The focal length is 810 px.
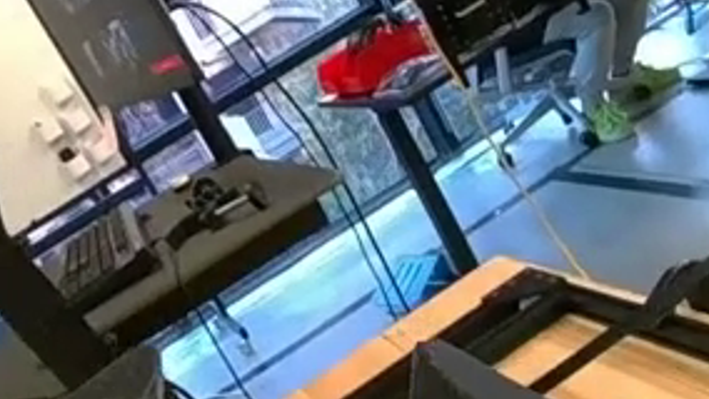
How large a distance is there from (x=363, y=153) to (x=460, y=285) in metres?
2.74

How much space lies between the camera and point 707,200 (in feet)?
9.37

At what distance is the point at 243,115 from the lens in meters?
3.56

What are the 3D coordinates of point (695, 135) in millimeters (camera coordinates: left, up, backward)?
(-1274, 236, -3371)

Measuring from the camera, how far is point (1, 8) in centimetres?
307.8

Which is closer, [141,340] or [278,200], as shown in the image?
[141,340]

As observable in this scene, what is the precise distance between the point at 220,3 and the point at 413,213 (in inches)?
49.13

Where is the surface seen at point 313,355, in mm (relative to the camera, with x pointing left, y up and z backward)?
(163, -590, -3056)

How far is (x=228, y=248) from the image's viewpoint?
101.2 cm

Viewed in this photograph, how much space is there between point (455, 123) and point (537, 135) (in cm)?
45.6

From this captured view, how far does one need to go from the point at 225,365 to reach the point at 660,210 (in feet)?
5.52

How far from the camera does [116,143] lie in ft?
10.71

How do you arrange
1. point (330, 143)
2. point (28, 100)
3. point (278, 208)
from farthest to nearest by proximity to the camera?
1. point (330, 143)
2. point (28, 100)
3. point (278, 208)

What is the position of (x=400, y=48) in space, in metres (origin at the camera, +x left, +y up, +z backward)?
(-0.138, 0.498, -2.789)

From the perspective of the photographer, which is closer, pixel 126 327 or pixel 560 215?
pixel 126 327

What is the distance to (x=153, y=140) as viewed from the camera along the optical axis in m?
3.33

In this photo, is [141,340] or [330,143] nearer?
[141,340]

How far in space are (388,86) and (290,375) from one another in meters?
1.11

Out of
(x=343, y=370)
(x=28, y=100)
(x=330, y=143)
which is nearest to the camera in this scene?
(x=343, y=370)

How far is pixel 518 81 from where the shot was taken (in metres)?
3.76

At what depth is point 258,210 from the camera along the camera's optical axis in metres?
1.08

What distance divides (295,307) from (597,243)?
1233 mm

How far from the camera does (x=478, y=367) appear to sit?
9.9 cm
